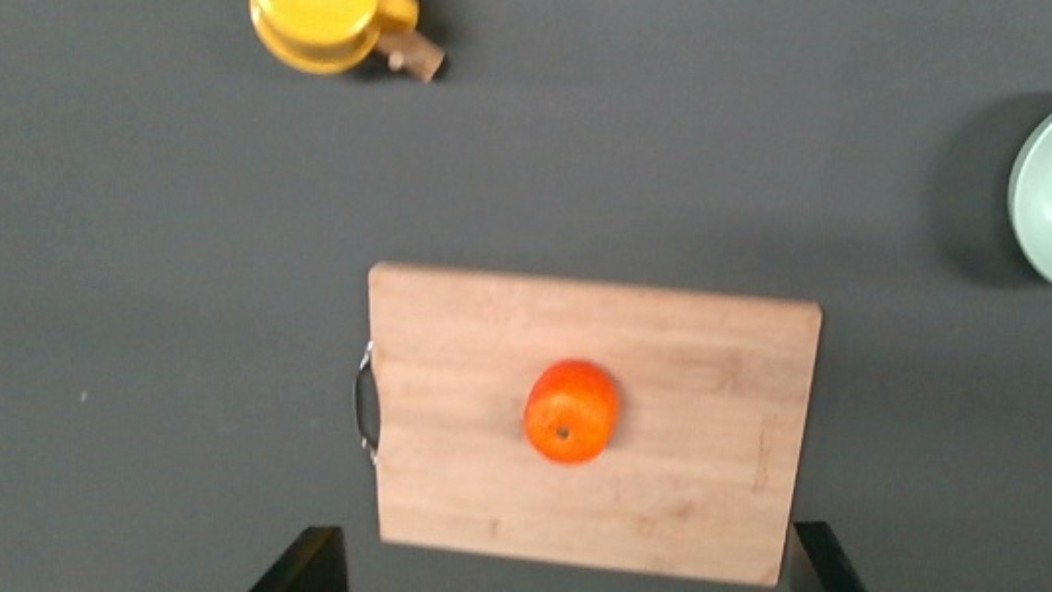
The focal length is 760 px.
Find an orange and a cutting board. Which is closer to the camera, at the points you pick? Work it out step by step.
Orange: pixel (571, 404), depth ≈ 51.9 cm
Cutting board: pixel (684, 494), depth ≈ 59.4 cm
Compare the depths: 51.9 < 59.4
Answer: orange
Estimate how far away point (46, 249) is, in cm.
59.0
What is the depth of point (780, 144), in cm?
51.9
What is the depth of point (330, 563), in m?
0.143
